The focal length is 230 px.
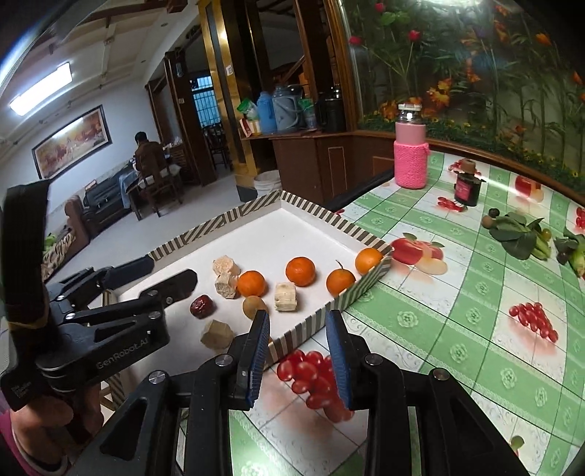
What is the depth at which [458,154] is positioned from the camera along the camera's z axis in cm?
87.3

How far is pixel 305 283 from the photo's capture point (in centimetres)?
24.7

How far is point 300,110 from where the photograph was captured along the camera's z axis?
142.5 cm

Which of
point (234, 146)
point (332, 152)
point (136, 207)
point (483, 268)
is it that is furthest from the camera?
point (136, 207)

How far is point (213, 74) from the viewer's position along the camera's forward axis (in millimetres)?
1754

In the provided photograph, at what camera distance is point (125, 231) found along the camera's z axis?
2700mm

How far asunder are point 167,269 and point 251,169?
197.3 centimetres

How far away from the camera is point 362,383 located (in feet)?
0.212

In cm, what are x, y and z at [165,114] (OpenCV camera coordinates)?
(-256.6, -258.7, 359.3)

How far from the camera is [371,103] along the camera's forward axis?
1204 mm

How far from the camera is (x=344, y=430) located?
123 millimetres

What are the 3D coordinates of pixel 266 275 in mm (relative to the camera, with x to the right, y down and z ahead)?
(-32, 45, 273)

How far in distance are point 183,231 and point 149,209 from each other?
1.563m

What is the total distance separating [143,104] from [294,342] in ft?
17.437

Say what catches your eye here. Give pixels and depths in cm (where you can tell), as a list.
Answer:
- tabletop [457,329]: 17.1 cm
- brown round fruit [254,306]

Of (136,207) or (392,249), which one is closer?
(392,249)

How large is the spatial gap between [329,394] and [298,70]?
2091 mm

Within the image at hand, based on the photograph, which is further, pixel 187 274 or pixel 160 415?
pixel 187 274
